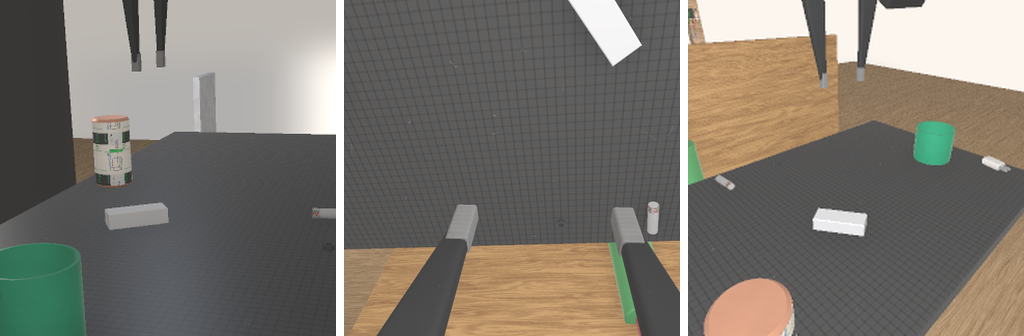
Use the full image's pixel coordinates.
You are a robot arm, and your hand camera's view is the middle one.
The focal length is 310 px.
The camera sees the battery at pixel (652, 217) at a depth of 16.2 inches.
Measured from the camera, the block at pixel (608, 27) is 11.0 inches away.
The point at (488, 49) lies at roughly 12.8 inches from the camera.
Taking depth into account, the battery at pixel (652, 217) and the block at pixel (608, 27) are 10.2 inches apart.
